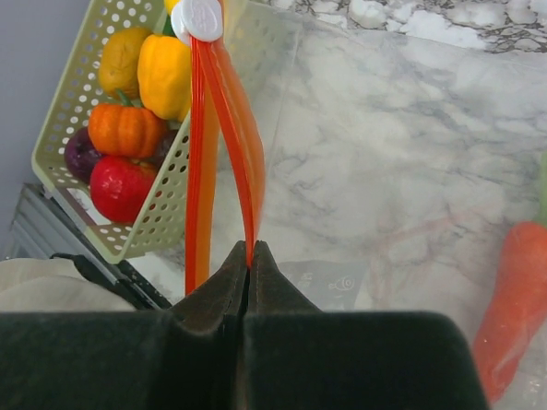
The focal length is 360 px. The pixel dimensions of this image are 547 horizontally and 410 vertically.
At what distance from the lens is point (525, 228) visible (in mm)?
253

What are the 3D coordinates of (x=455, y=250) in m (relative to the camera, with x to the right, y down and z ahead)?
(0.140, 0.035, 0.280)

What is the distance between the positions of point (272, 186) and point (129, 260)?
232mm

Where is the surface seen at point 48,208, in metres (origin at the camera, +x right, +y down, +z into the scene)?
(-0.362, 0.006, 0.571)

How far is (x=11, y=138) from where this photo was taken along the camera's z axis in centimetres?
54.8

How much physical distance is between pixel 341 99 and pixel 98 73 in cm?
28.4

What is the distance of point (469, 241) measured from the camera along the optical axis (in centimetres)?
27.6

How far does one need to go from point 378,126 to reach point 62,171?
0.378m

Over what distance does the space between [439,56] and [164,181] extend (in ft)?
0.859

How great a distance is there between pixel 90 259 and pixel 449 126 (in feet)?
1.575

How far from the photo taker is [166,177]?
1.101 feet

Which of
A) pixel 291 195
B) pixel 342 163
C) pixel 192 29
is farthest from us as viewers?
pixel 291 195

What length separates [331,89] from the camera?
1.095ft

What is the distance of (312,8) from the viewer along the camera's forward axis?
34.6 cm

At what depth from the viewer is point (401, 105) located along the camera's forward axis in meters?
0.303

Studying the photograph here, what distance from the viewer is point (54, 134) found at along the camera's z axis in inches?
17.20

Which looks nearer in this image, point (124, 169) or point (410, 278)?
point (410, 278)

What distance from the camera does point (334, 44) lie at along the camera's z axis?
33.4 cm

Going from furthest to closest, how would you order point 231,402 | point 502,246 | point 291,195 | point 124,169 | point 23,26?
point 23,26 → point 124,169 → point 291,195 → point 502,246 → point 231,402

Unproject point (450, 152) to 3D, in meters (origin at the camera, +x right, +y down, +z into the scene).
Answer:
(0.139, -0.041, 0.284)

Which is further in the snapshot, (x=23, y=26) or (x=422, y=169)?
(x=23, y=26)

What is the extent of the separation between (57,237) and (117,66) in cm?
30.3

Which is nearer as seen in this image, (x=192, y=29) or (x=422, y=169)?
(x=192, y=29)
